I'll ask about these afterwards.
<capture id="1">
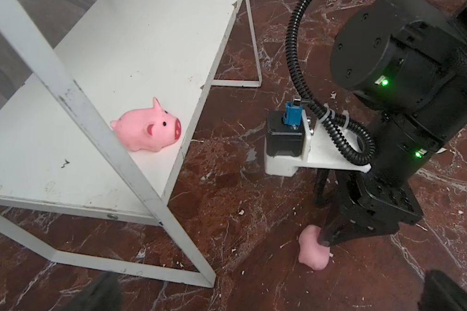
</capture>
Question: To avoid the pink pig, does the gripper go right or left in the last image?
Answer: right

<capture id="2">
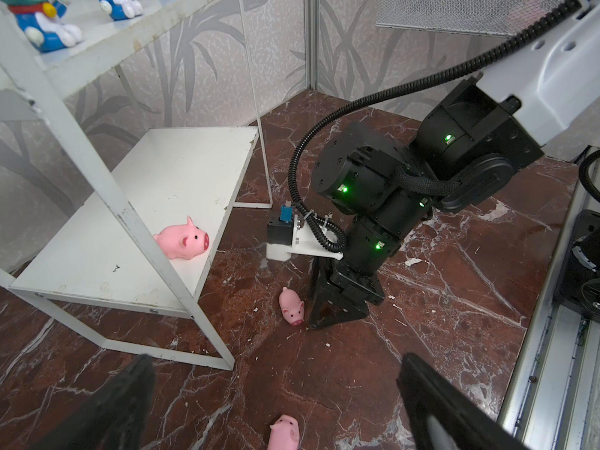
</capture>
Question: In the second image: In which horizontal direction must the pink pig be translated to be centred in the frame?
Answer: right

